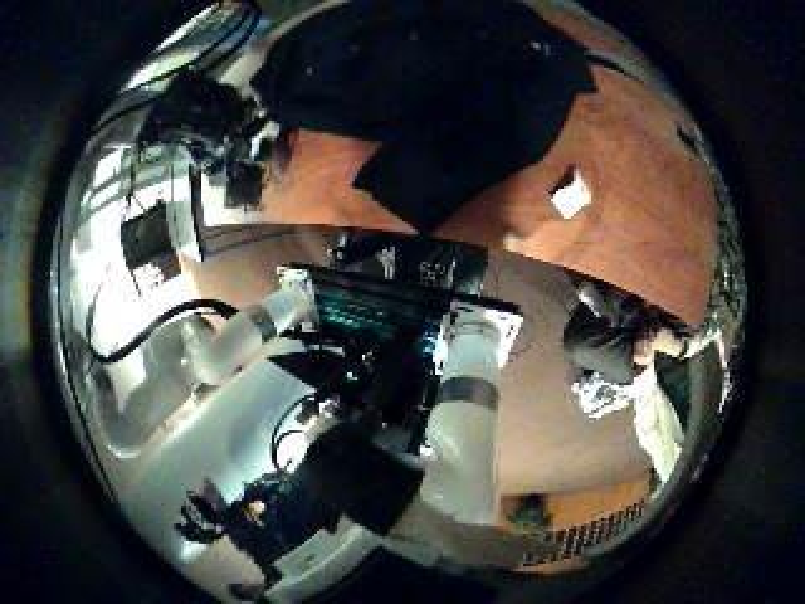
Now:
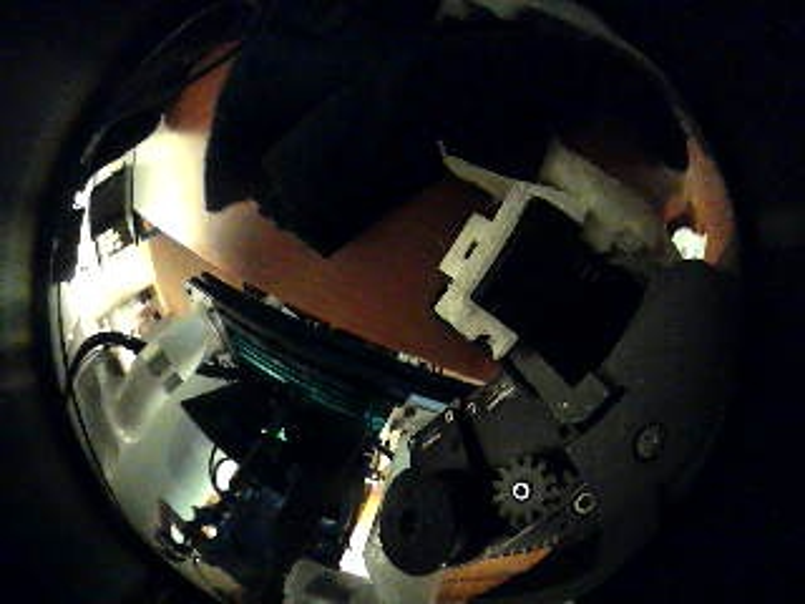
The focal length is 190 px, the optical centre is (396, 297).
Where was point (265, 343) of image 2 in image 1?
[351, 292]
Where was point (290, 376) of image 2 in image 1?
[367, 318]
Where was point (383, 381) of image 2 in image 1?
[434, 294]
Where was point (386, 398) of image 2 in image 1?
[437, 310]
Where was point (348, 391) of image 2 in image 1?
[411, 312]
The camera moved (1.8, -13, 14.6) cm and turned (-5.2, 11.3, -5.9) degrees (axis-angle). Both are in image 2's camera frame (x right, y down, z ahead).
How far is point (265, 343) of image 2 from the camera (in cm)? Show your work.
Same point in image 1: (351, 292)
Lens distortion: too large to triangulate
Estimated depth ≈ 24.4 cm
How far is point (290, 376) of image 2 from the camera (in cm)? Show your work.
Same point in image 1: (367, 318)
Lens distortion: too large to triangulate
Estimated depth ≈ 27.1 cm
